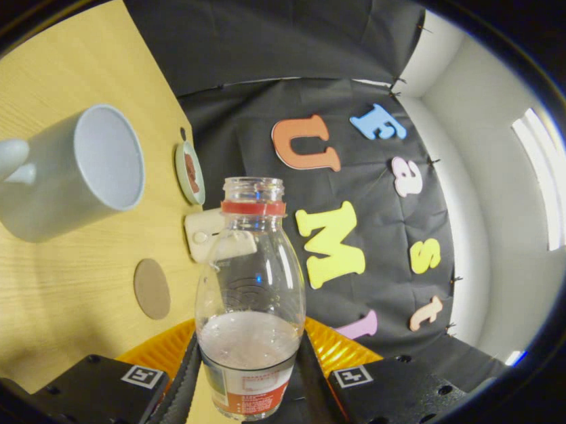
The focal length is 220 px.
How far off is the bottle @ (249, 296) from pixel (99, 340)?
178 millimeters

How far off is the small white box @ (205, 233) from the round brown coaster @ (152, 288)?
224 millimeters

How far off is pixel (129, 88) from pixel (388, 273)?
1221 millimeters

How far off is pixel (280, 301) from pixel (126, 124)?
146 millimeters

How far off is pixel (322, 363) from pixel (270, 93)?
1232 millimeters

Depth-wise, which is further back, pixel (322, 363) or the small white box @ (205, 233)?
The small white box @ (205, 233)

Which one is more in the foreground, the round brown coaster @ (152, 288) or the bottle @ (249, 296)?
The bottle

